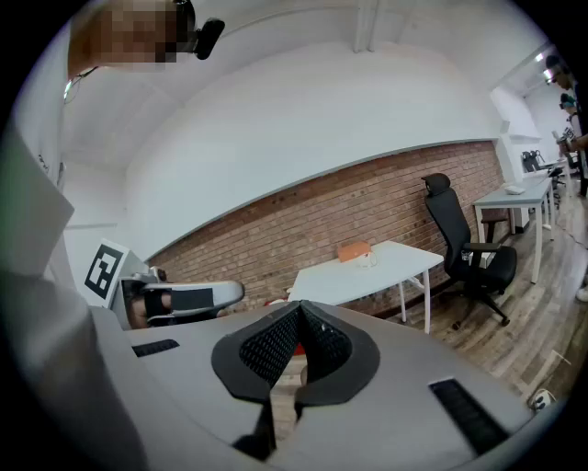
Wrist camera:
Query: What distance is the surface at x=265, y=184 from the camera at?
Result: 102.4 centimeters
Query: closer to camera: the surface at x=260, y=327 or the surface at x=184, y=211?
Result: the surface at x=260, y=327
Query: What's the camera's distance to the surface at x=203, y=304?
Result: 12.2 centimeters
